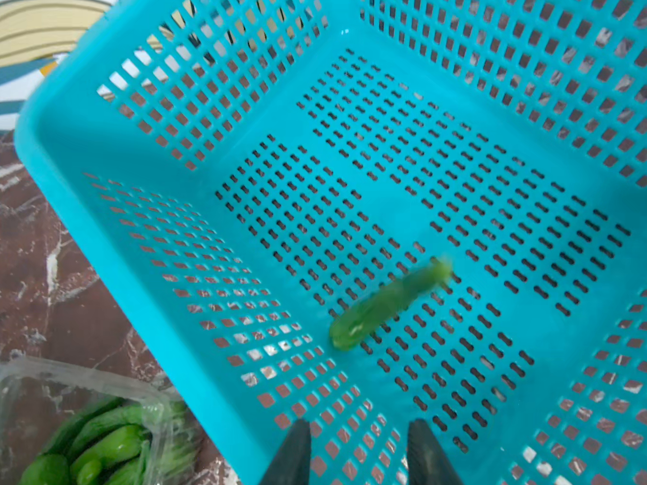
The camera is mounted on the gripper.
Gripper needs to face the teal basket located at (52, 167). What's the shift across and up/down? 15.8 cm left; 4.9 cm up
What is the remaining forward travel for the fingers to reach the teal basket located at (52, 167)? 10.3 cm
